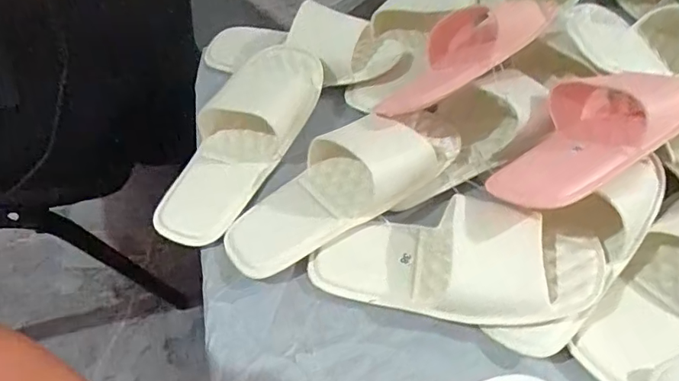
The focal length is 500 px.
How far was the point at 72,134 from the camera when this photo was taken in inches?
28.96

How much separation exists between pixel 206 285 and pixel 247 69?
0.244m

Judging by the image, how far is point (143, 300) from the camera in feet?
3.708

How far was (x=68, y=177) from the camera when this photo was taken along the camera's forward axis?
0.797 metres

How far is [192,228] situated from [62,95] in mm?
359

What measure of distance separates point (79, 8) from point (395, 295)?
1.705ft

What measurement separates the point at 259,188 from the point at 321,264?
0.353 feet

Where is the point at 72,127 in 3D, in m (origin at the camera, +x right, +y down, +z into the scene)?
(-0.384, -0.091, 0.726)

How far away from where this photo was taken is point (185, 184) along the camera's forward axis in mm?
497

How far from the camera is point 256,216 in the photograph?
46.7cm

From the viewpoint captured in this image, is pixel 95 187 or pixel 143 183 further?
pixel 143 183

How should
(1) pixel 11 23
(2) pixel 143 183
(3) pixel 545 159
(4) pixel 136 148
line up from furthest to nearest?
(2) pixel 143 183 > (4) pixel 136 148 > (1) pixel 11 23 > (3) pixel 545 159

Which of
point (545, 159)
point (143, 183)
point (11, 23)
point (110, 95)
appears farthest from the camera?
point (143, 183)

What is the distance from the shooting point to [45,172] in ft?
2.540

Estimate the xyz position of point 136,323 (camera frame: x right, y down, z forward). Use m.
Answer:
(-0.449, 0.295, 1.118)

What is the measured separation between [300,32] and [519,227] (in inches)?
12.79

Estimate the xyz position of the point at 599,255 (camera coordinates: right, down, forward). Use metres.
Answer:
(0.203, 0.051, 0.395)

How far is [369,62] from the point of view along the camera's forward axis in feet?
1.863

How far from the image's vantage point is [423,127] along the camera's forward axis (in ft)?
1.635

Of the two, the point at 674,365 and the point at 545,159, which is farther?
the point at 545,159

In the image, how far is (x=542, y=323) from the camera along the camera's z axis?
37.7 centimetres

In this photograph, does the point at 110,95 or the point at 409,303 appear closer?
the point at 409,303

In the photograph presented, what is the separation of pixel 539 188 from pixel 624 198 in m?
0.083
